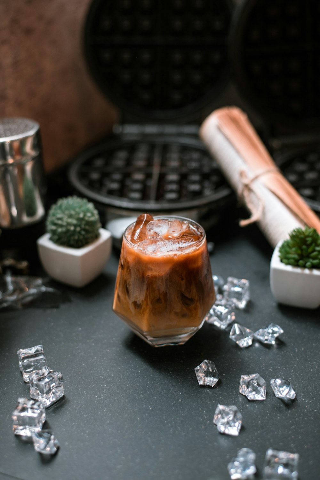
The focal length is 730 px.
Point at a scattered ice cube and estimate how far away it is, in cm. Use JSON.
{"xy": [28, 417], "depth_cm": 53.9}
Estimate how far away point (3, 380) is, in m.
0.58
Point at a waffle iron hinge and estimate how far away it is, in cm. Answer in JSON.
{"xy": [155, 129], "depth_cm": 93.1}
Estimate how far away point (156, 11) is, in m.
0.84
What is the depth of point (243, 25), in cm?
79.7
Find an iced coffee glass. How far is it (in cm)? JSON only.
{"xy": [164, 279], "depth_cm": 57.1}
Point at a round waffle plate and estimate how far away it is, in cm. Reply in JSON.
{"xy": [150, 175], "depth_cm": 79.6}
